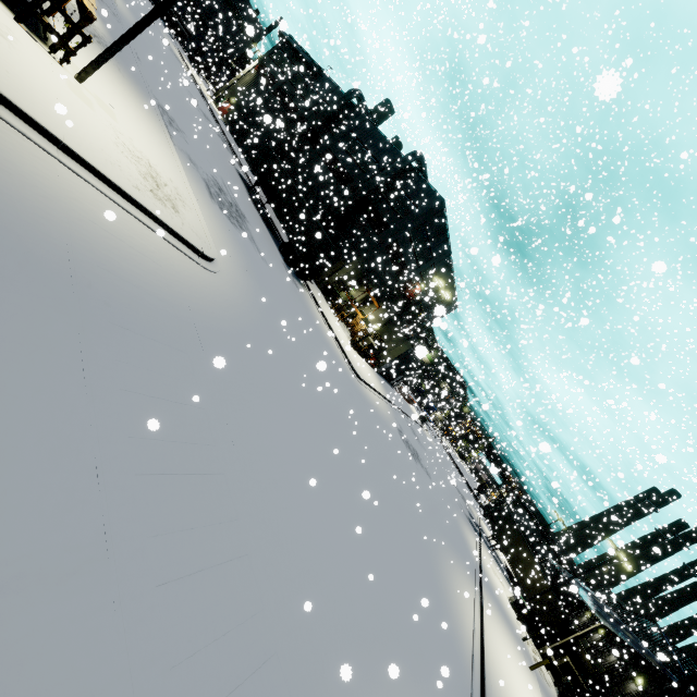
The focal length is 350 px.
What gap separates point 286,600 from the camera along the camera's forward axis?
6027mm

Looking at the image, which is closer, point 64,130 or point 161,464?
point 161,464

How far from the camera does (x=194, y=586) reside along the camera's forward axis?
461cm

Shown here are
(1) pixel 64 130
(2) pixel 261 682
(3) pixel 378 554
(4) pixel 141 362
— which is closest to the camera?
(2) pixel 261 682

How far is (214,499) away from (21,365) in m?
3.31

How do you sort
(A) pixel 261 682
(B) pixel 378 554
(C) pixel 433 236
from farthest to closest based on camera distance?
(C) pixel 433 236
(B) pixel 378 554
(A) pixel 261 682

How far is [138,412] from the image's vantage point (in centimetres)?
546

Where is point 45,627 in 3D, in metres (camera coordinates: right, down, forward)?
(-2.69, 2.47, 3.09)

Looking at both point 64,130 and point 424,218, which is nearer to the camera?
point 64,130

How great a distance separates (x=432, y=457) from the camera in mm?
44125

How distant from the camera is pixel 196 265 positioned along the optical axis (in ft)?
36.2

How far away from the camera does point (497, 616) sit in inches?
810

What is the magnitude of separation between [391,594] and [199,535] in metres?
7.29

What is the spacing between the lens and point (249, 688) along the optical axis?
447 centimetres

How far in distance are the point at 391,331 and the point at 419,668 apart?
3279 cm

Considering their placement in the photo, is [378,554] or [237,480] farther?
[378,554]

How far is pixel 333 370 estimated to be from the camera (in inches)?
808

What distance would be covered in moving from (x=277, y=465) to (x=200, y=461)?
2.57 meters

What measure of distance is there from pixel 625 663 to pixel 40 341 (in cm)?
4943

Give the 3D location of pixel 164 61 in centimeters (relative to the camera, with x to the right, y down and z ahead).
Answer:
(-1700, -2658, 3228)

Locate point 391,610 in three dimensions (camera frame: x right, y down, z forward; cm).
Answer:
(116, 705, 938)

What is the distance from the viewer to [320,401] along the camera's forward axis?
1461 cm

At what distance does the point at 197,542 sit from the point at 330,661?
3441 mm
